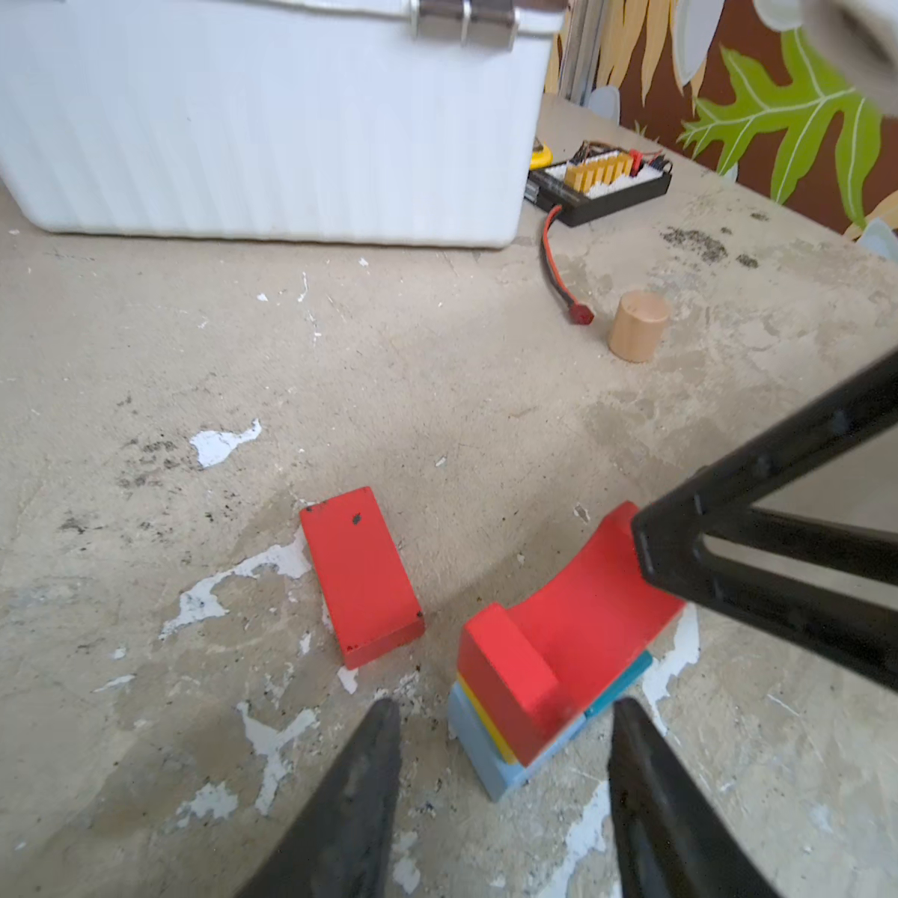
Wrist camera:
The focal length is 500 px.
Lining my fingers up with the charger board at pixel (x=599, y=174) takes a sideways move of 3.5 inches right.
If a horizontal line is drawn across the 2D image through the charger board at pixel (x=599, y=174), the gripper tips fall below it.
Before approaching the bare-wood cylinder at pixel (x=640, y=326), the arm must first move 3.2 inches right and 0.5 inches up.
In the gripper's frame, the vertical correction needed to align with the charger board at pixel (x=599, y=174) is 3.4 inches up.
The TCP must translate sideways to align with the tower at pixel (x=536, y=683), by 0.3 inches right.
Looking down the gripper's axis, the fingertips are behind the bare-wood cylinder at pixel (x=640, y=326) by 8.9 inches.
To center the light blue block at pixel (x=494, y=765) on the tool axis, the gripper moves 0.1 inches left and 2.1 inches down.
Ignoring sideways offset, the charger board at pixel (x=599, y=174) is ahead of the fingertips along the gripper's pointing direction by 16.9 inches.
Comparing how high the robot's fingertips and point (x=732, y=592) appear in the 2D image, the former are lower.
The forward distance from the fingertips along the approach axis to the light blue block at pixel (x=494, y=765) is 1.1 inches.
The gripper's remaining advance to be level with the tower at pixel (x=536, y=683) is 0.7 inches.
